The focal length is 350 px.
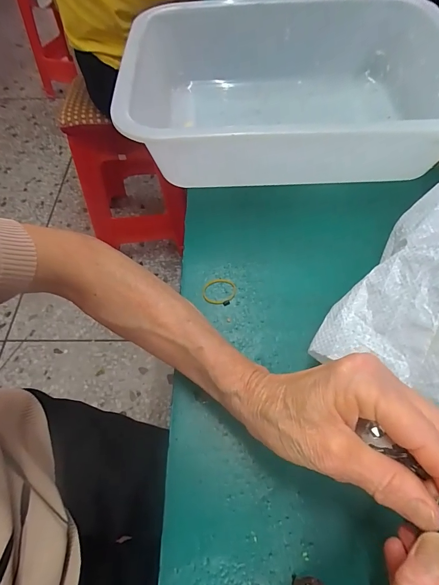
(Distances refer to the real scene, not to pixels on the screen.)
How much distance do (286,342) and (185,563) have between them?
0.17 metres

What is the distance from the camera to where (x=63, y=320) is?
1193 mm

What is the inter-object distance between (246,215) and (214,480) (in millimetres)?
255

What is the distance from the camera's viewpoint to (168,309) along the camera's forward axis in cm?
26.4

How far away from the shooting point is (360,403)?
178 mm

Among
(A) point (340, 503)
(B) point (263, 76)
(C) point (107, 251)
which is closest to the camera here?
(A) point (340, 503)

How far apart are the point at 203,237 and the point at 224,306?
0.287ft

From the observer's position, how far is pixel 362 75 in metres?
0.51

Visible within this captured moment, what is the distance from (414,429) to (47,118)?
2415 mm

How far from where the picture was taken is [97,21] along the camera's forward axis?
717 millimetres

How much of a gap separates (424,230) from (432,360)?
0.09 metres

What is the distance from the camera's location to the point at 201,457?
0.815 ft

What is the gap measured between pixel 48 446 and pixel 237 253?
0.965ft

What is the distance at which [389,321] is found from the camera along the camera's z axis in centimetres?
24.3

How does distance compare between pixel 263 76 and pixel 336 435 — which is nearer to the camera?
pixel 336 435

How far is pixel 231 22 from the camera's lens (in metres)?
0.45

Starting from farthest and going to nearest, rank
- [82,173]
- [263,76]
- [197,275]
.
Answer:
[82,173]
[263,76]
[197,275]

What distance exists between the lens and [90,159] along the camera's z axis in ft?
3.37

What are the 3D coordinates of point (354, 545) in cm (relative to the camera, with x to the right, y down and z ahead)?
(8.5, 16.0, 21.8)

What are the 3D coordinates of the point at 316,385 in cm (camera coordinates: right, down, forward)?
(5.4, 5.1, 19.2)

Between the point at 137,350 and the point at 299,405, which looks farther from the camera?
the point at 137,350

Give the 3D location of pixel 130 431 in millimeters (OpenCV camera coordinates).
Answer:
(-122, 189, 472)

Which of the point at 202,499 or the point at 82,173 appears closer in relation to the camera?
the point at 202,499
